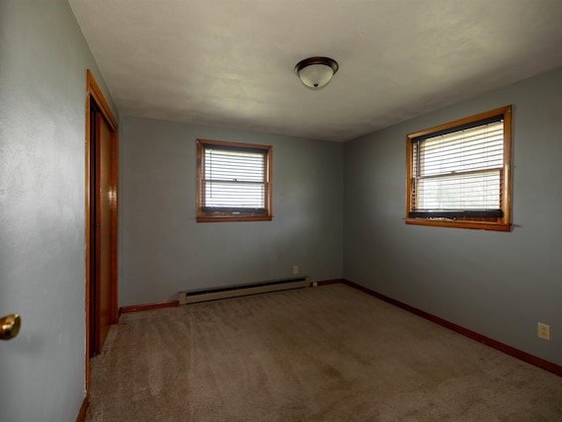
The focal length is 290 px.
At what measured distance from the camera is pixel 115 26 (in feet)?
5.91

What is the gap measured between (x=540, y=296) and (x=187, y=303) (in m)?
3.76

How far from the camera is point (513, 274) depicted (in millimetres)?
2545

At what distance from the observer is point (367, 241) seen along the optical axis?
14.2 ft

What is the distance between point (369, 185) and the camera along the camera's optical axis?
4279 millimetres

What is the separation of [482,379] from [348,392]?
1072 millimetres

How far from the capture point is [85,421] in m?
1.78

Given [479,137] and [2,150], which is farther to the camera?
[479,137]

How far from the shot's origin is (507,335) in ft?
8.44

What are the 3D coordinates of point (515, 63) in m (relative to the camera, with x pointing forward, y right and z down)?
(2.19, 1.82, -1.14)

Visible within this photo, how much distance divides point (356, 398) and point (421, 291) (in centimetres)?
193

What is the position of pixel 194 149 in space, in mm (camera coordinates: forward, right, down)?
(3905, -1181, -834)

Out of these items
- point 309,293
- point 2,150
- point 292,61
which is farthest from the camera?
point 309,293

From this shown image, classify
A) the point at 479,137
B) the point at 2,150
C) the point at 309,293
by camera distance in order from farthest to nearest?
the point at 309,293
the point at 479,137
the point at 2,150

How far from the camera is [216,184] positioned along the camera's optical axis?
13.4 feet

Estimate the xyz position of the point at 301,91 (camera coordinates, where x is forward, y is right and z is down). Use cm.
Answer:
(279, 21, -117)

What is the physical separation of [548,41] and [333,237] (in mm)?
3502

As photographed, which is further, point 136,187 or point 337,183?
point 337,183

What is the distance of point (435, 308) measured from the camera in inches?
128

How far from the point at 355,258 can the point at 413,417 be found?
2.93 meters

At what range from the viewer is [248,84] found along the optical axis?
2629 mm

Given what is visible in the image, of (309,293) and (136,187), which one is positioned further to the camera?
(309,293)

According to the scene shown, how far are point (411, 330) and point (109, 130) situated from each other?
387cm
